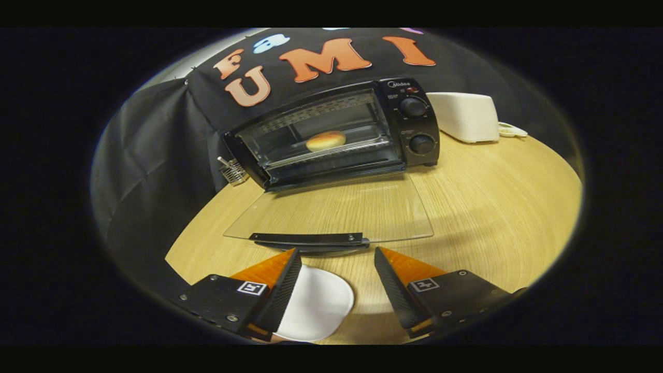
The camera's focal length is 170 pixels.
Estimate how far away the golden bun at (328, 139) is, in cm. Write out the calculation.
Physical size ≈ 7.7 cm
Opposite edges: (306, 145), (345, 135)
Apparent size = √((345 - 306)² + (145 - 135)²) = 40 px
Depth = focal length × physical size / apparent size = 170 × 7.7 / 40 = 32.7 cm
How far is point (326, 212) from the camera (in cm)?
26.7
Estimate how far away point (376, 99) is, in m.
0.197
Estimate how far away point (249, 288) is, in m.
0.069
